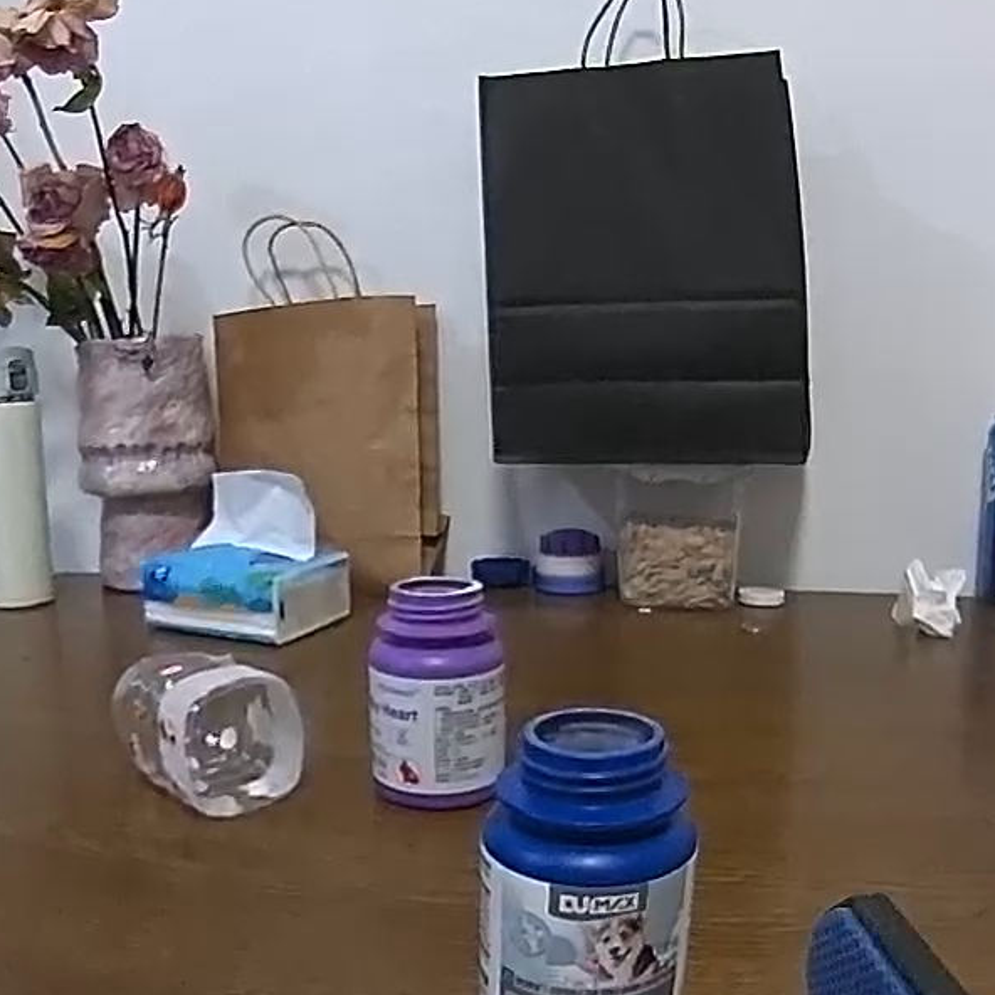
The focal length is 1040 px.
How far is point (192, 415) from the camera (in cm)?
94.1
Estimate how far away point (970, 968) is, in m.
0.305
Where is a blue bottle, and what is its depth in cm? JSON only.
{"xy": [585, 901], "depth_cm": 26.5}
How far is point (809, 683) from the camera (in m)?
0.627
